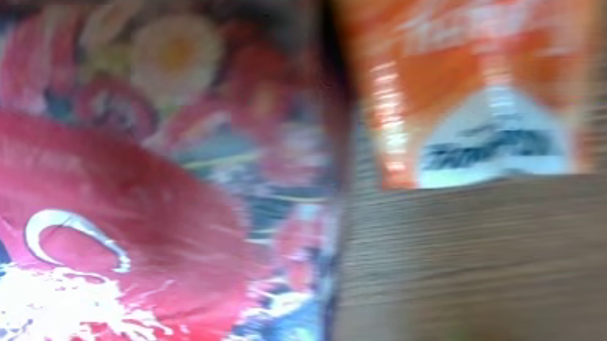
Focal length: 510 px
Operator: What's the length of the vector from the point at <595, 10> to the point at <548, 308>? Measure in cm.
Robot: 16.8 centimetres
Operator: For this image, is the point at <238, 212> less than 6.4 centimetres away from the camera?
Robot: no
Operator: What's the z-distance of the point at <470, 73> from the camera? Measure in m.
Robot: 0.095 metres
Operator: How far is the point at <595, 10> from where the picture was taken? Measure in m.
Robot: 0.084 metres
